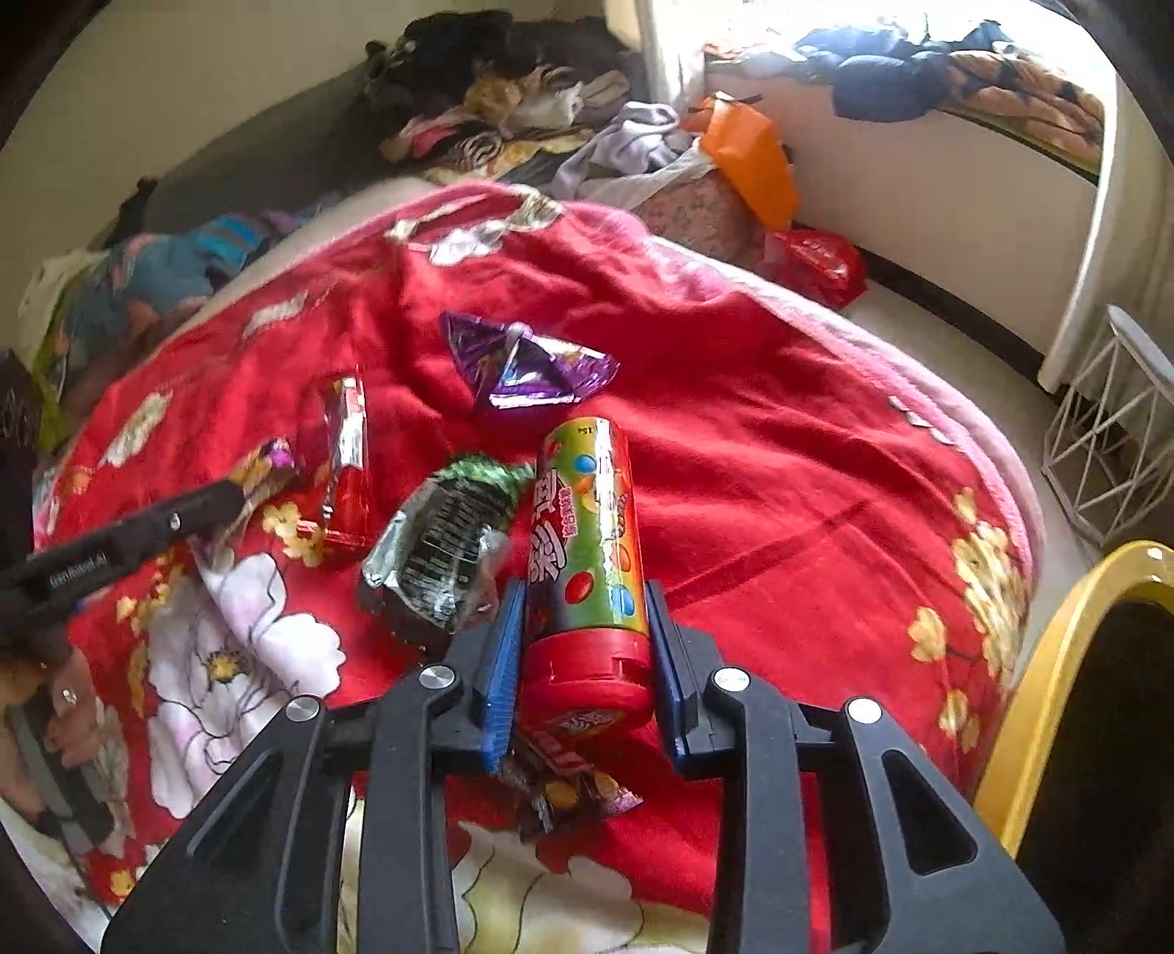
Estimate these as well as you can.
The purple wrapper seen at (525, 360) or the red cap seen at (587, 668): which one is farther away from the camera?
The purple wrapper, it's more distant.

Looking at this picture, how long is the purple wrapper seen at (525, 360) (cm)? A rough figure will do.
I'd put the purple wrapper seen at (525, 360) at 7 cm.

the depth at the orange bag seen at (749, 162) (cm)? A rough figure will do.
Estimated at 100 cm.

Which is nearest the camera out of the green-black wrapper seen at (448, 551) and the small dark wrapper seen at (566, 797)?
Looks like the small dark wrapper.

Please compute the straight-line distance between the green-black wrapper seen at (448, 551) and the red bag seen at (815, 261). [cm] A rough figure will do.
Around 133 cm, point to point.

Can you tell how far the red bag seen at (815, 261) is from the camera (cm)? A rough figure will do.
106 cm, roughly.

